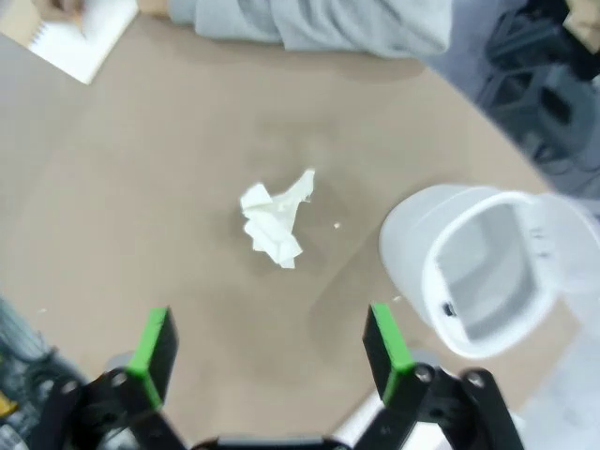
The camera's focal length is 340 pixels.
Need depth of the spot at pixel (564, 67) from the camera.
78.1 centimetres.
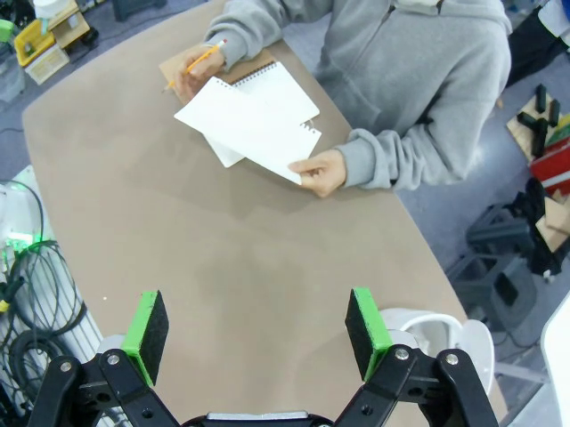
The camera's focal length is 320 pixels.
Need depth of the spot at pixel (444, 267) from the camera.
150.7 centimetres.
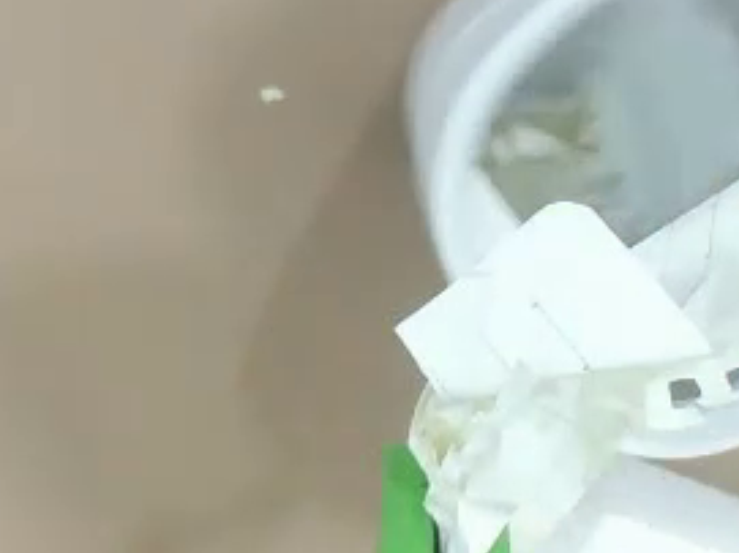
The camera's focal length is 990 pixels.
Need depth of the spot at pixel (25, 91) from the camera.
34.8 centimetres.
